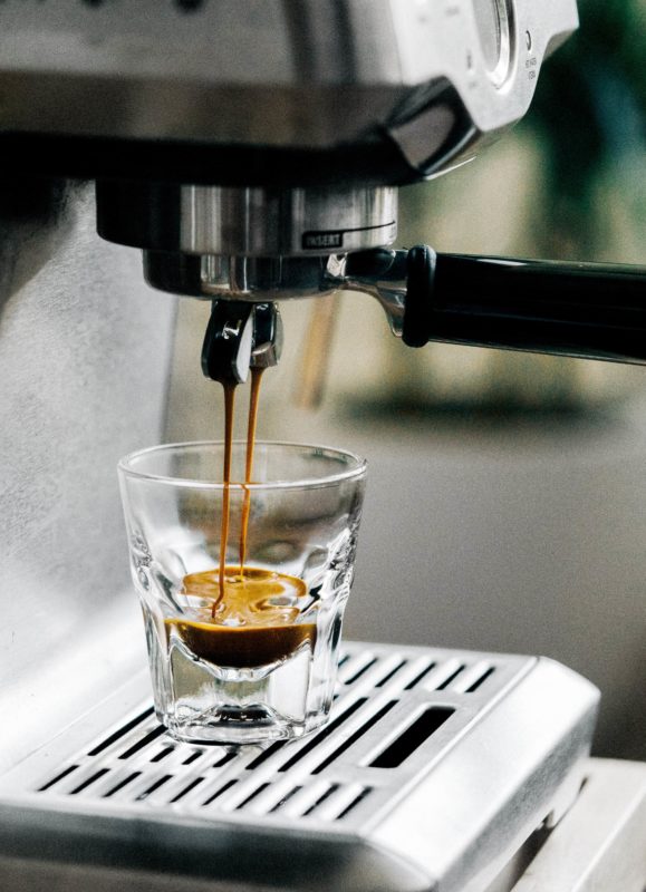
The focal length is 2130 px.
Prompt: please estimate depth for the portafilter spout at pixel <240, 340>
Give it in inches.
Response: around 24.2 in

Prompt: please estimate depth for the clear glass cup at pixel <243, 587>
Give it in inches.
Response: around 25.8 in

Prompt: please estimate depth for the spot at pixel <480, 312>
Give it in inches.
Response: around 24.3 in

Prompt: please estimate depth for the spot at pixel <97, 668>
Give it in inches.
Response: around 28.7 in

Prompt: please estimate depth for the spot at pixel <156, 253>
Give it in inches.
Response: around 23.6 in

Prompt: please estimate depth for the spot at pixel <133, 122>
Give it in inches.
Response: around 20.9 in

